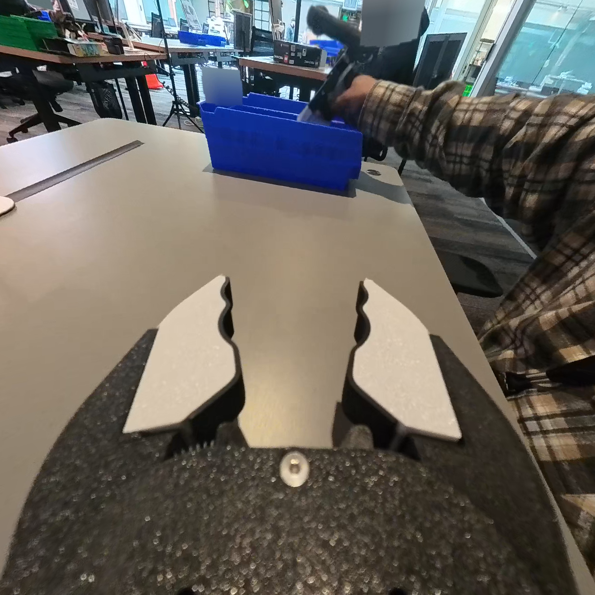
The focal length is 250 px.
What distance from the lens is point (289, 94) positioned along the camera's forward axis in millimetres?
2953

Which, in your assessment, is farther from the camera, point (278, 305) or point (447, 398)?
point (278, 305)

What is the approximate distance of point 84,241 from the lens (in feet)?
0.952

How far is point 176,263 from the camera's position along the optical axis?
284 millimetres

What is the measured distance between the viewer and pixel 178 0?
4.763 meters

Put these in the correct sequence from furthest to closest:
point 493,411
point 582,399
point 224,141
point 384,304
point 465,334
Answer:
point 224,141, point 465,334, point 582,399, point 384,304, point 493,411

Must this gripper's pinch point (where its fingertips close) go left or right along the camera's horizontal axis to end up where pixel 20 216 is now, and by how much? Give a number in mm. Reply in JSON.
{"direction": "left", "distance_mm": 342}

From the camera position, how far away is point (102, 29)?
2.436m

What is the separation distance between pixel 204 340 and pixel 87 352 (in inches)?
6.98

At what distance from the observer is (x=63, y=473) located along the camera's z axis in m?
0.051

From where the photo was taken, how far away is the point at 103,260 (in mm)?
272

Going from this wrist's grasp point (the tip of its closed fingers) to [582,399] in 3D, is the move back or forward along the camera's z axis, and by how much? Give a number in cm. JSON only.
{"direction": "forward", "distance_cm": 4.5}

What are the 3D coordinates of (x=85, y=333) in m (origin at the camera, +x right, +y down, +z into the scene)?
(-0.178, 0.030, 0.209)

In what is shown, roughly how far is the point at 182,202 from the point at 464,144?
43.9 centimetres

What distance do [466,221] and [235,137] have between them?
2.474 metres

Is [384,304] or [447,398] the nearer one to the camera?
[447,398]

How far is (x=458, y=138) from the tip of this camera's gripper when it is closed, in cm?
41.6

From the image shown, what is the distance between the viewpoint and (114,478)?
0.167ft

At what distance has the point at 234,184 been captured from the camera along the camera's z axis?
0.452 meters

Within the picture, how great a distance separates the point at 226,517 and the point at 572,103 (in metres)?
0.497

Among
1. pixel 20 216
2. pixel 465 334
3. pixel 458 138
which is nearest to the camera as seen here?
pixel 465 334

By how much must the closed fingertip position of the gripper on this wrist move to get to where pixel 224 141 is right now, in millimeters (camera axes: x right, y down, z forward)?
(-130, -270, 304)

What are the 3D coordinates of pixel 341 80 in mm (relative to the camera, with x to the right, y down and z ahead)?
(77, -383, 440)

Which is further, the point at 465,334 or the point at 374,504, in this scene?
the point at 465,334

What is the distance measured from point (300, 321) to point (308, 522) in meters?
0.204

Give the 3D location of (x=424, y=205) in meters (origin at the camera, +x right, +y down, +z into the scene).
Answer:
(1.214, -0.882, 2.388)

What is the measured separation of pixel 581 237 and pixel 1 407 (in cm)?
50.6
